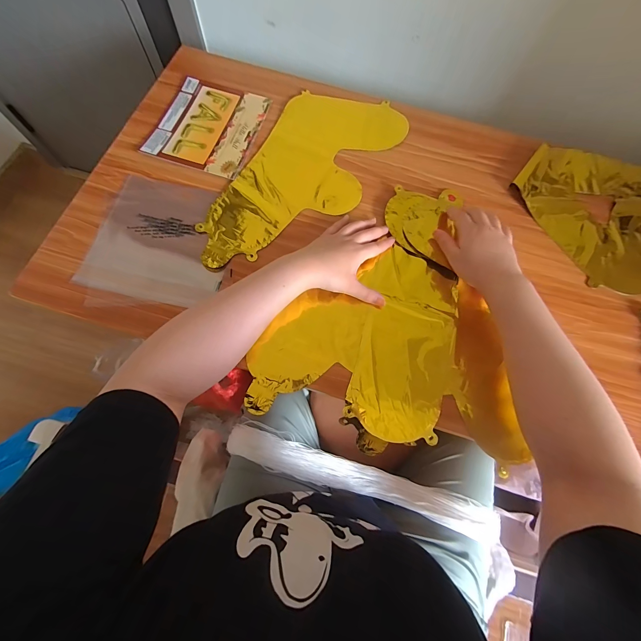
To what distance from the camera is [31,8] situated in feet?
3.212

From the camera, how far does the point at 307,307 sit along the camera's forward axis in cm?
43.5

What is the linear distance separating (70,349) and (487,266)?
1.809 metres

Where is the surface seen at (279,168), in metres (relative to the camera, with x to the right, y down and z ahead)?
(-0.068, -0.255, 0.489)

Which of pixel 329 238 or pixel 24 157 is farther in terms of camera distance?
pixel 24 157

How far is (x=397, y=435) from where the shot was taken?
0.373m

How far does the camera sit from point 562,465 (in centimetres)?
29.3

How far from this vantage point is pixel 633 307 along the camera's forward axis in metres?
0.445

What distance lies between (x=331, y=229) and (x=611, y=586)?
1.456ft

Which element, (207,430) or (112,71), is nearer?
(207,430)

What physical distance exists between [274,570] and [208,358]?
211 millimetres

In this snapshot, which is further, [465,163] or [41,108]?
[41,108]

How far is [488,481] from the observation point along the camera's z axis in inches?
22.51

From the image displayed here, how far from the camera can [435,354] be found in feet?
1.326

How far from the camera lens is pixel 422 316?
0.418 metres

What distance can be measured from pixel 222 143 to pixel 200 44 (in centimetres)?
42.4

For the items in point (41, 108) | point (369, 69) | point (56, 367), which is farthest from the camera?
point (56, 367)

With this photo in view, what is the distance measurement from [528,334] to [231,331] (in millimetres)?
350

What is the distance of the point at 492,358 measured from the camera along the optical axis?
1.336ft

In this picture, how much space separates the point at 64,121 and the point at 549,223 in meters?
1.771

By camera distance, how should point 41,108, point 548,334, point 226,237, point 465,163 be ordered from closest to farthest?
point 548,334 → point 226,237 → point 465,163 → point 41,108

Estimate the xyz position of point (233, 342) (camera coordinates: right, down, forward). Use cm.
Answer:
(-10.5, 2.6, 34.9)

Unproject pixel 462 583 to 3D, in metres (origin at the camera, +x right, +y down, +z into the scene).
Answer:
(0.232, 0.429, 0.474)
